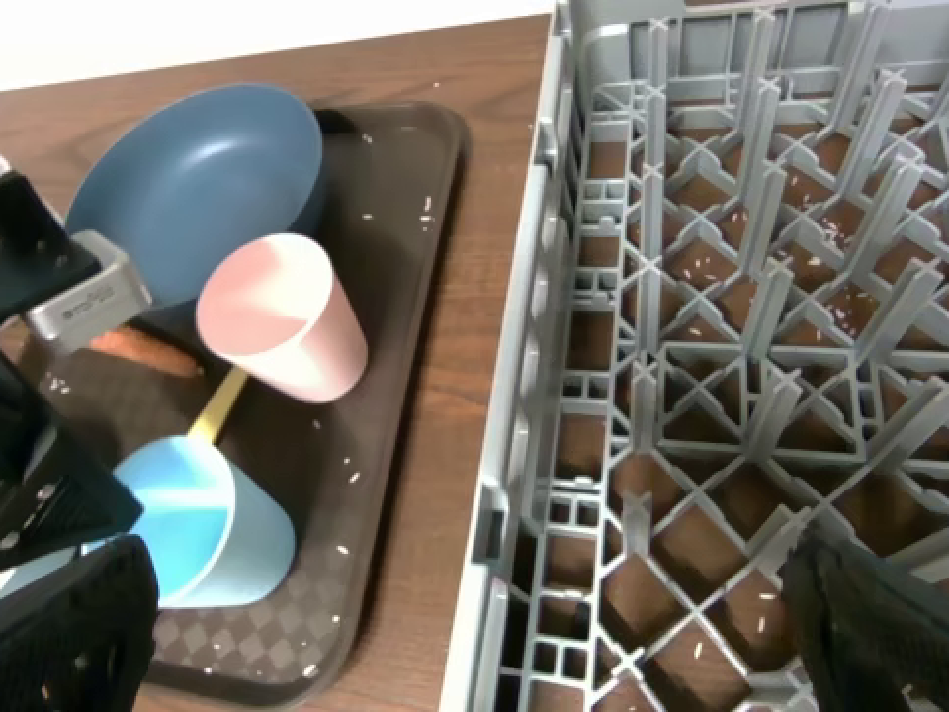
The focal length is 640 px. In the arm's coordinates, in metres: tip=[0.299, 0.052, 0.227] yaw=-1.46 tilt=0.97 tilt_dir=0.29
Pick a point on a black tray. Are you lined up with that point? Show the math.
Black tray: at (256, 655)
Where the gripper would land, going straight down: (587, 675)
Offset right in the picture ≈ -0.169 m
Offset up in the picture ≈ 0.011 m
Picture right, in the arm's axes = (cos(yaw), sin(yaw)) = (cos(-1.46), sin(-1.46)) = (0.111, -0.994)
Picture up, in the arm's axes = (-sin(yaw), cos(yaw)) = (0.994, 0.111)
Move = offset right × picture right + offset up × picture up = -0.169 × (0.111, -0.994) + 0.011 × (0.994, 0.111) = (-0.008, 0.169) m
New position = tip + move = (0.299, 0.052) + (-0.008, 0.169) = (0.291, 0.221) m
Distance to move = √((-0.008)² + 0.169²) = 0.169 m
Lined up (within 0.02 m)? 0.169 ≥ 0.02, so no
